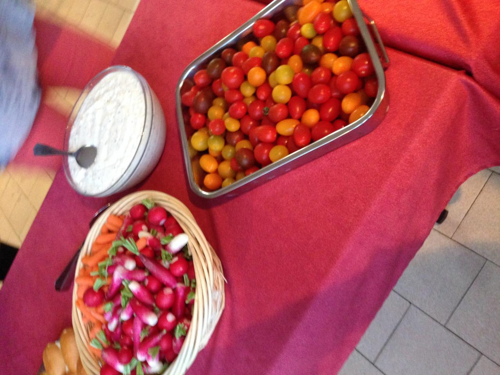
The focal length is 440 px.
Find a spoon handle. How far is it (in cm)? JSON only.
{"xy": [48, 150], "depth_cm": 80.8}
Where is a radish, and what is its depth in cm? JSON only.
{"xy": [159, 271], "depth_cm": 71.4}
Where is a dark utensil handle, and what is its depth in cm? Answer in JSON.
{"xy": [67, 272], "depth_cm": 89.1}
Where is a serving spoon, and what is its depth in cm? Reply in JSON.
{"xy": [78, 154], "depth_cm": 85.6}
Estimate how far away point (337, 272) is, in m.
0.686
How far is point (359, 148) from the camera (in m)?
0.701
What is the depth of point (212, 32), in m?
0.905
